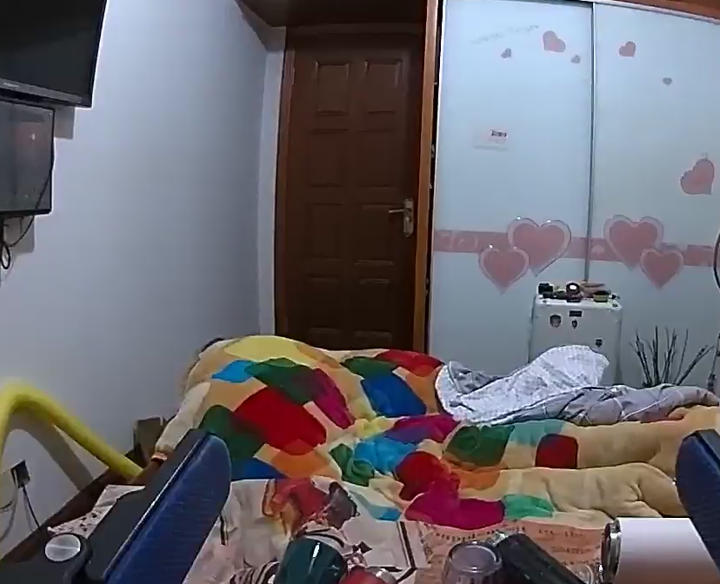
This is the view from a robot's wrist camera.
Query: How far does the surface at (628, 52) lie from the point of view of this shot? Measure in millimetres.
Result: About 2051 millimetres
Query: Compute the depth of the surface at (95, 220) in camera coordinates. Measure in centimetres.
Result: About 162.8 centimetres
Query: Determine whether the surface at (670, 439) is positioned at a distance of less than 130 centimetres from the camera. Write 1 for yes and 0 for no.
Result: 1
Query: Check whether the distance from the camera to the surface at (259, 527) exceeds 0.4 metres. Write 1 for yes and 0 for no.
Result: 1
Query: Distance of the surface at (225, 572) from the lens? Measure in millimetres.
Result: About 712 millimetres
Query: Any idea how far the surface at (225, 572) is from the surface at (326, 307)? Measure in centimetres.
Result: About 247.7 centimetres
